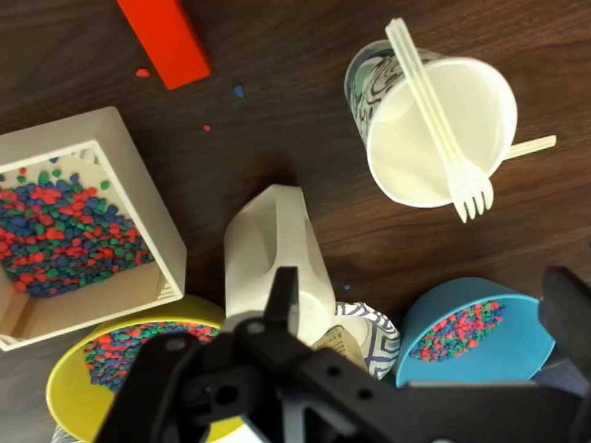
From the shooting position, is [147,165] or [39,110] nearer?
[39,110]

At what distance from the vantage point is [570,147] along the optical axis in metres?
0.401

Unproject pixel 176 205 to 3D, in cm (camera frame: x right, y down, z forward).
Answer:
(-9.7, -1.3, 38.4)

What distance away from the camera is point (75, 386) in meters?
0.404

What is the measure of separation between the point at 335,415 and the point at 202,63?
0.845 feet

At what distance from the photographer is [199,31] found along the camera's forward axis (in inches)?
12.34

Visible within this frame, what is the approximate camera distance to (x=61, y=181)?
342 millimetres

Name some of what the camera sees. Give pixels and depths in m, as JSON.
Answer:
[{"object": "pale fork", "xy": [433, 113], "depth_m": 0.237}]

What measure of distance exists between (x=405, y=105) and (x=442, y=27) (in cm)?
13.8

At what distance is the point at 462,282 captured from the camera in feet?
1.538

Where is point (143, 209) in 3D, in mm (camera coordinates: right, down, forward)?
(-102, -8, 317)

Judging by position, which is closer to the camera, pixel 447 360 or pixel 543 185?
pixel 543 185

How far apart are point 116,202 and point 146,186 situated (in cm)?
3.1

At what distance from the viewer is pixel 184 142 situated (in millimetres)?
355

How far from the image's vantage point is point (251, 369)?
0.111 m

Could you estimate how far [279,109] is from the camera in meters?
0.350

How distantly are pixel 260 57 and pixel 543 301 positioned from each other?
0.255 meters

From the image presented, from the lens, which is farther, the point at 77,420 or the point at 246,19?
the point at 77,420
